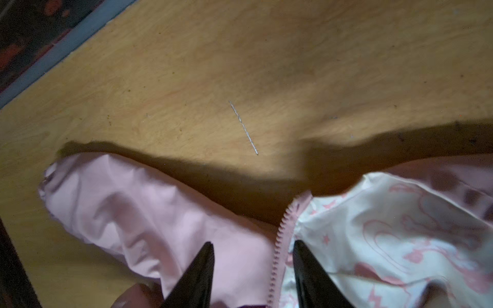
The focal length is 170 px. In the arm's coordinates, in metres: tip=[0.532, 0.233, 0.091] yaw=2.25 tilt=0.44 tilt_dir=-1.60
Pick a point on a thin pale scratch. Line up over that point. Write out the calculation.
Thin pale scratch: at (244, 127)
Going straight down, the gripper lands at: (276, 193)
Offset right in the image ≈ -0.032 m
Offset up in the image ≈ 0.059 m
Image right, in the arm's axes = (cos(yaw), sin(yaw)) = (cos(2.25), sin(2.25)) = (-0.628, 0.778)
Image up, in the arm's axes = (-sin(yaw), cos(yaw)) = (-0.778, -0.628)
Move = offset right × image right + offset up × image up = -0.032 × (-0.628, 0.778) + 0.059 × (-0.778, -0.628) = (-0.026, -0.062) m
New position = tip + move = (0.532, 0.233) + (-0.026, -0.062) = (0.506, 0.171) m
Distance to move = √((-0.026)² + (-0.062)²) = 0.067 m
Lined up already (within 0.02 m)? 0.067 ≥ 0.02, so no
